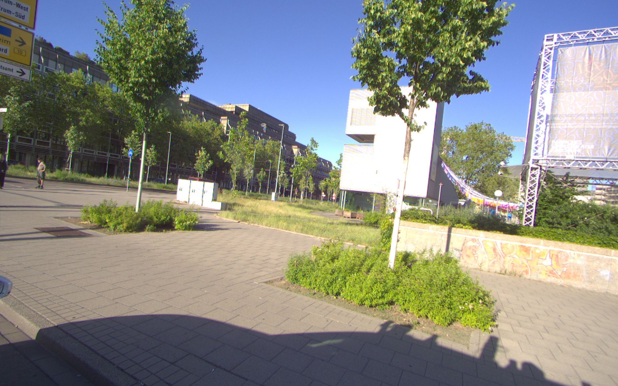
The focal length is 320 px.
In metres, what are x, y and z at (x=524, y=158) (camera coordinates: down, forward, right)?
(-2.26, 17.30, 11.64)

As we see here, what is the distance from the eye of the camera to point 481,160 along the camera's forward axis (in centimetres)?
6518

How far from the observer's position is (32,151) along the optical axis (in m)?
53.7

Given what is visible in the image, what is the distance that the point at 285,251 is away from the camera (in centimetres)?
745

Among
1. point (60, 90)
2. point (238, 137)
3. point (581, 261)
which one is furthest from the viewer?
point (60, 90)

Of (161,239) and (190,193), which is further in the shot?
(190,193)

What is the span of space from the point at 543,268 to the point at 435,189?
29.7 metres

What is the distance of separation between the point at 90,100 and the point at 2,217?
54.7m

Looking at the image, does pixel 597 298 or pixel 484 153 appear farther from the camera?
pixel 484 153

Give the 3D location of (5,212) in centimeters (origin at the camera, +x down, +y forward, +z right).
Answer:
(28, 858, -822)

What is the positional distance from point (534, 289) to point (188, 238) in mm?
7543

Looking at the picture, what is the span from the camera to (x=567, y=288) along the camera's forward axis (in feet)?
22.8

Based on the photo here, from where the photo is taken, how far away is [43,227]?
279 inches

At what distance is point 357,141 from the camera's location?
127 ft

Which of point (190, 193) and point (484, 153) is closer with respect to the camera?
point (190, 193)

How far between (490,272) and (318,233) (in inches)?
202

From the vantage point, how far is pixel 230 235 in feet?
28.4

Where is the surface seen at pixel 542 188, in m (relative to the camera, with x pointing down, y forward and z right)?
(-0.60, 14.75, 10.79)

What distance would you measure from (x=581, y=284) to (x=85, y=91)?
210ft

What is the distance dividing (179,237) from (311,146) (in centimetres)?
3138

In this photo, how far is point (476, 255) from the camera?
7985 millimetres

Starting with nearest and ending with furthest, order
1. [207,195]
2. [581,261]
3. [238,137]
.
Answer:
[581,261] → [207,195] → [238,137]

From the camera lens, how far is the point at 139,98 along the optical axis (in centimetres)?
850
